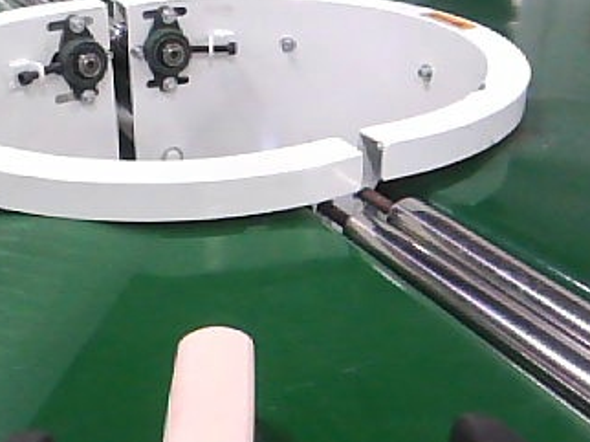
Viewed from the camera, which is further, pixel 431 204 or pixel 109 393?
pixel 431 204

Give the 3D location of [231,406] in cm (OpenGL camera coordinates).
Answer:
(-2.7, -8.1, -39.1)

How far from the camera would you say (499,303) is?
58.6cm

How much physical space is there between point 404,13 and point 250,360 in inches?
29.91

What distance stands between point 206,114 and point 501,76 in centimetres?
45.5

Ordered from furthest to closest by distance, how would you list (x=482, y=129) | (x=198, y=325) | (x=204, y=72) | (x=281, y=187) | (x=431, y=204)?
(x=204, y=72) > (x=482, y=129) > (x=431, y=204) > (x=281, y=187) > (x=198, y=325)

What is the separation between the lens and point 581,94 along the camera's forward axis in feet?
3.172

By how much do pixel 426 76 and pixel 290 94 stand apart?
0.624 feet

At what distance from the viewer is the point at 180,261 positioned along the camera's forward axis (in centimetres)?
61.9

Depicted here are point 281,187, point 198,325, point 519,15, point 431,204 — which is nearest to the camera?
point 198,325

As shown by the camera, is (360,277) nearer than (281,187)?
Yes

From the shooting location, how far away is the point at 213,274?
0.606m

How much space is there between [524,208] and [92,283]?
0.340 meters

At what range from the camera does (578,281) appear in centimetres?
61.9

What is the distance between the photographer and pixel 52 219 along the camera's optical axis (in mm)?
665

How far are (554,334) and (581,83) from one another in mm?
516

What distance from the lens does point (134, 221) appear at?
65.8 cm

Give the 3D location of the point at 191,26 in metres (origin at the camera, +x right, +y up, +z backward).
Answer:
(-0.131, 0.248, -1.163)

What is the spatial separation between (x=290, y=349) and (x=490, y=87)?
16.17 inches

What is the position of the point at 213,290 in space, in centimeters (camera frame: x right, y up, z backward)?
(-5.2, -4.5, -58.7)

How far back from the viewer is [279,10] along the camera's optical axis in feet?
3.839

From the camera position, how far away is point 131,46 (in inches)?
44.93

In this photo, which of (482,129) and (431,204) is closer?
(431,204)
